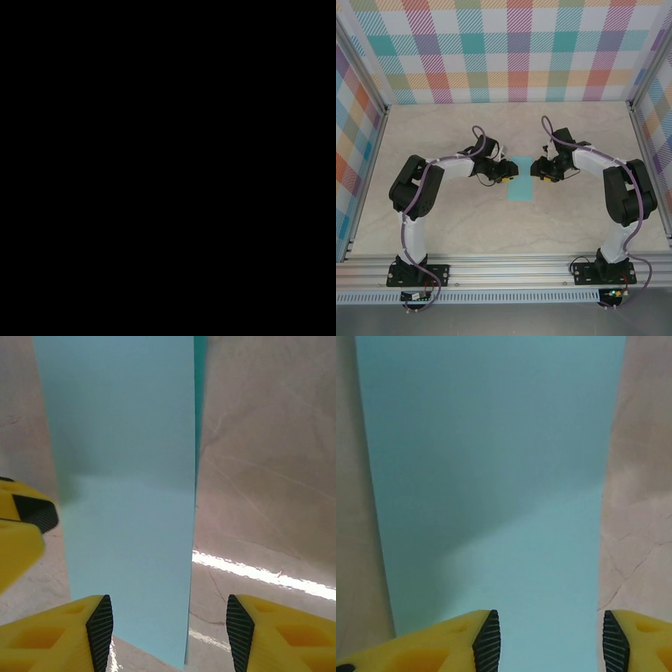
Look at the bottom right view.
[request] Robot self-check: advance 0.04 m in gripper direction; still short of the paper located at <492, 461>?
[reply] No
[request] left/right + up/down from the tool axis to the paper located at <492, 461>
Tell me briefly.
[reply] Roughly 0.017 m to the left and 0.037 m up.
